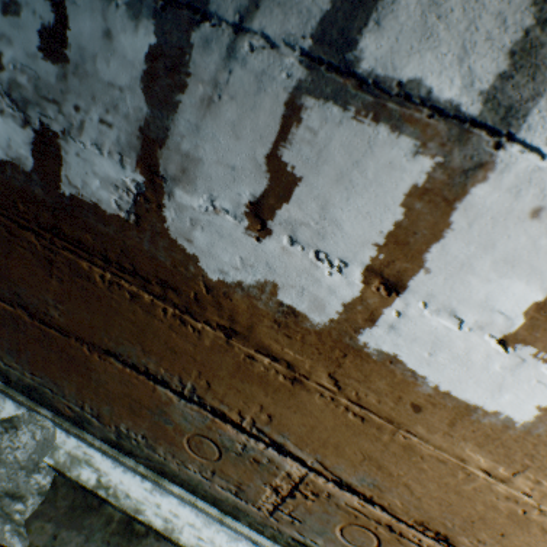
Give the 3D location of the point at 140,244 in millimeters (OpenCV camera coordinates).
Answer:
(-318, -71, 1063)

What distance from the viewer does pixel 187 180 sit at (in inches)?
36.7

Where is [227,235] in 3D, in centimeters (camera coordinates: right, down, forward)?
(-10, -8, 98)

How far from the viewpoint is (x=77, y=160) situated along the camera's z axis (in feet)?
3.21

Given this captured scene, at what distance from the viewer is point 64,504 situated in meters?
1.59

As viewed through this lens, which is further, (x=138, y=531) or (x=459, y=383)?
(x=138, y=531)

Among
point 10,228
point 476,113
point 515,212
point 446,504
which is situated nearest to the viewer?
point 476,113

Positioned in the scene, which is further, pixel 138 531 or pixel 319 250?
pixel 138 531

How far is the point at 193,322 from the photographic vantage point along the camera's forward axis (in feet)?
3.79

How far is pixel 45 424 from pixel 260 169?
4.22 feet

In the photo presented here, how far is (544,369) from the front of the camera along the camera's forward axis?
949mm

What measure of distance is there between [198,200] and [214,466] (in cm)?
91

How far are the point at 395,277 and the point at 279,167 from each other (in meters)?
0.31

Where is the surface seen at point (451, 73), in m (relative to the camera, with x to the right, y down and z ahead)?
(0.26, -0.30, 0.70)

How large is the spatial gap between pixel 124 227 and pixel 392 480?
3.03 ft

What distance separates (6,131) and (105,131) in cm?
27

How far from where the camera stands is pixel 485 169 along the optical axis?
77 centimetres

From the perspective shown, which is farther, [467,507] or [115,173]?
[467,507]

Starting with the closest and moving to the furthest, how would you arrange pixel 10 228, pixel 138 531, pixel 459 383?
pixel 459 383 < pixel 10 228 < pixel 138 531

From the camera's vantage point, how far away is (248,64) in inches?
30.3

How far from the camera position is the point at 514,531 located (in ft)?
4.02

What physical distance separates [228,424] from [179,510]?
0.51m

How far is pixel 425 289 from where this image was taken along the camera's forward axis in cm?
92
